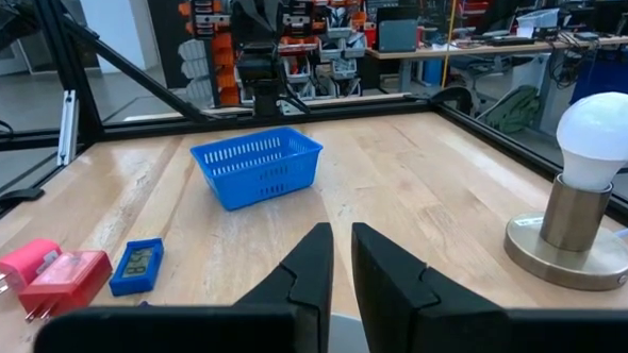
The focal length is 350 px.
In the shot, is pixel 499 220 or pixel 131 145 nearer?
pixel 499 220

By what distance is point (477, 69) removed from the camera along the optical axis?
328.2 centimetres

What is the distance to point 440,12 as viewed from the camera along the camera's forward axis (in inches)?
139.65

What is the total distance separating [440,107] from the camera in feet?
2.438

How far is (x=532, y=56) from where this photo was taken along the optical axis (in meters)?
2.699

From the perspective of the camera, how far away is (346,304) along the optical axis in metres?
0.290

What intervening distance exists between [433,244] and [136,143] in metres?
0.589

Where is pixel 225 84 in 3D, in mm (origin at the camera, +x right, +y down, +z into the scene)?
(-625, -646, 2404)

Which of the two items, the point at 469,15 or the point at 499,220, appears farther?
the point at 469,15

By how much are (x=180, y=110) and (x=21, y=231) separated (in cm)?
36.4

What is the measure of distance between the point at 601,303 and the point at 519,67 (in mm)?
3121

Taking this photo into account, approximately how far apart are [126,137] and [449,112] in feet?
2.185

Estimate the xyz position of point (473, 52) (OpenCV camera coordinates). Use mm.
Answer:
(1002, -781, 2179)

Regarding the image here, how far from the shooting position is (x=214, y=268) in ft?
1.110

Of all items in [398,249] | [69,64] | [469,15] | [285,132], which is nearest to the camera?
[398,249]

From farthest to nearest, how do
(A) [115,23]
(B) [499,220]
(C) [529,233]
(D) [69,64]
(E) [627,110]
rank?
(A) [115,23]
(D) [69,64]
(B) [499,220]
(C) [529,233]
(E) [627,110]

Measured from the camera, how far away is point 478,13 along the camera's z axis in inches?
137.01

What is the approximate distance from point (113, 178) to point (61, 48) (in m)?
0.279

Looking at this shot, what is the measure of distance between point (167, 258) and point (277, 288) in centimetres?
33.0

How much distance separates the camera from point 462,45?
2.321m

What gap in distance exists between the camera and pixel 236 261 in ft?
1.137

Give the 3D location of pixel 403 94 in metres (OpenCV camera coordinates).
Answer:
(0.225, -0.207, 0.868)

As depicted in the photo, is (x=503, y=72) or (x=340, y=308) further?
(x=503, y=72)
